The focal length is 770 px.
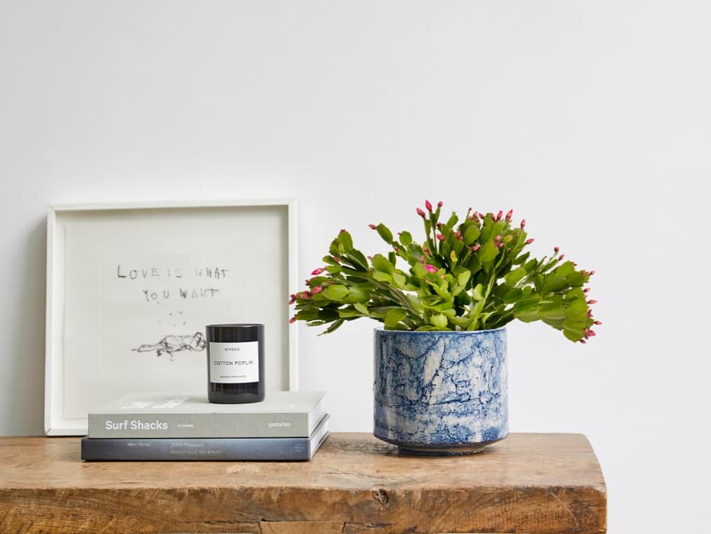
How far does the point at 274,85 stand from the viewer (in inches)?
52.4

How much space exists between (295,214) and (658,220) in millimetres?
598

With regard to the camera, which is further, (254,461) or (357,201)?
(357,201)

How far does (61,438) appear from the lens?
50.5 inches

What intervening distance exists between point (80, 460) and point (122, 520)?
0.20 meters

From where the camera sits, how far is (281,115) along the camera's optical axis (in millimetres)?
1328

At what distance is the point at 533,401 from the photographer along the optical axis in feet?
4.21

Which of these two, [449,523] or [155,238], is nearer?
[449,523]

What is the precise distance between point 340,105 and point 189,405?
564mm

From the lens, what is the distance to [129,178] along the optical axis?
1343mm

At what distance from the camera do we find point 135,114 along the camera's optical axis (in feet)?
4.43

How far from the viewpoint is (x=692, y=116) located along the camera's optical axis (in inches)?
49.9

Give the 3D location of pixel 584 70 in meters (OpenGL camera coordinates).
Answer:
(0.38, 0.33, -1.29)

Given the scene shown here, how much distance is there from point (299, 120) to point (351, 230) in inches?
8.2

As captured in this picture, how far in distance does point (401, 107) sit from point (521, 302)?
453 millimetres

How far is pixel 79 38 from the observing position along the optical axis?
4.46ft

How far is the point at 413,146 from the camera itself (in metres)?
1.31

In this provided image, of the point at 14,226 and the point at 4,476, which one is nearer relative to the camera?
the point at 4,476

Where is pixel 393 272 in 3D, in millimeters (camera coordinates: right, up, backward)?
(49, -7, -1010)

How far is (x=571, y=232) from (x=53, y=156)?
0.90 metres

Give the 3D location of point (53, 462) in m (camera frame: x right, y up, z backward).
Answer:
(-0.42, -0.27, -1.08)
